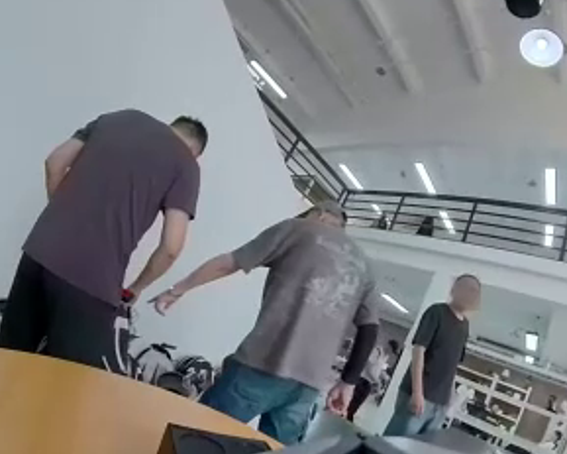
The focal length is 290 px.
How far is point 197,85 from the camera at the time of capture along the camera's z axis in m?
2.383

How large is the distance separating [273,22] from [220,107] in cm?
477.3

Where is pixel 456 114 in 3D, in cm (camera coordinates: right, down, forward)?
(321.5, -233.2, 512.4)

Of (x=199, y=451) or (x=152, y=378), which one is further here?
(x=152, y=378)

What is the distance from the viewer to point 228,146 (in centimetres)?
261.1

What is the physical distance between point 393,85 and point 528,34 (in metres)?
3.489

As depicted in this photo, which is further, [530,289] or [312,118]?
[312,118]

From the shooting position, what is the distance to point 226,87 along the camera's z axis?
254.3 centimetres

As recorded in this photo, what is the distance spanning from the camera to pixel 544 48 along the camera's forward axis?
2.428 meters

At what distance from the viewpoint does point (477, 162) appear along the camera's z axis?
5216 millimetres

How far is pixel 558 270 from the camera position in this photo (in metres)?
2.619

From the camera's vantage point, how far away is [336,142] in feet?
23.782

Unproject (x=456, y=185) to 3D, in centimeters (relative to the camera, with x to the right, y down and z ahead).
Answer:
(385.8, -108.1, 609.3)

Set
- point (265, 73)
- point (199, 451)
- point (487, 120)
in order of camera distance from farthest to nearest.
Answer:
point (265, 73) > point (487, 120) > point (199, 451)

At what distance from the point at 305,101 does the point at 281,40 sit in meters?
1.684

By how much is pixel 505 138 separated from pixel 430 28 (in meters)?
2.400

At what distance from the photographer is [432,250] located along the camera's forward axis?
3.866 meters

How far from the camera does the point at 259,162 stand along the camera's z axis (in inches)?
111.29

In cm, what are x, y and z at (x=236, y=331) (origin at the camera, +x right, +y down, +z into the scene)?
(-47.6, 97.4, 276.6)

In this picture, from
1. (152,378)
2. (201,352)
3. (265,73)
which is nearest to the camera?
(152,378)

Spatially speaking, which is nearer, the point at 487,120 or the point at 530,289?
the point at 530,289

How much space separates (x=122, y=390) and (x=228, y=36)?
272.8 centimetres

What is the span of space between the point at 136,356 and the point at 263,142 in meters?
2.106
